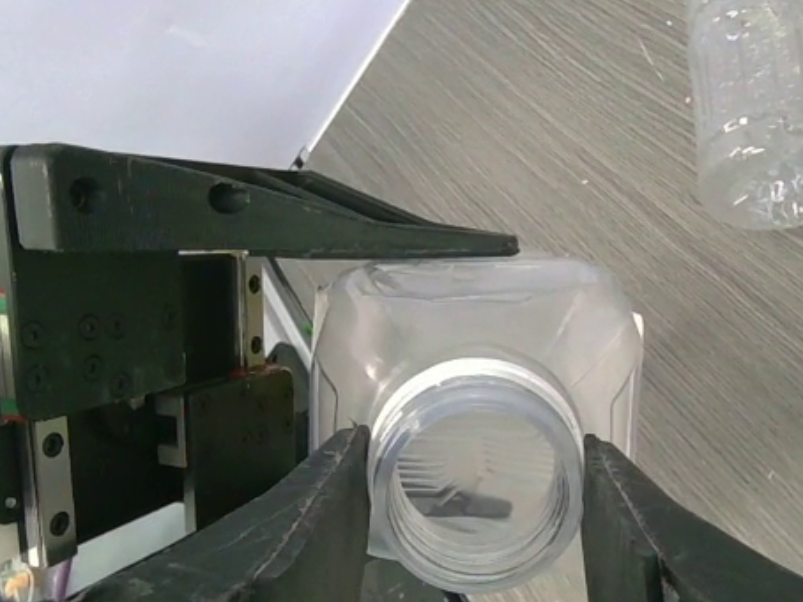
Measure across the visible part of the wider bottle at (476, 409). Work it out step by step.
Physical size ≈ 7.5 cm
Opposite edges: (476, 261), (476, 592)
Apparent size = 592 - 261 = 331 px
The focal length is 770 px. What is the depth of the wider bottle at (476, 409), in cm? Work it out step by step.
Depth = focal length * physical size / apparent size = 770 * 7.5 / 331 = 17.4 cm
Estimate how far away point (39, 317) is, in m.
0.168
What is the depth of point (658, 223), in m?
0.413
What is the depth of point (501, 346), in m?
0.166
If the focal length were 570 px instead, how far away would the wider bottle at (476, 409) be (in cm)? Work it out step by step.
Depth = focal length * physical size / apparent size = 570 * 7.5 / 331 = 12.9 cm
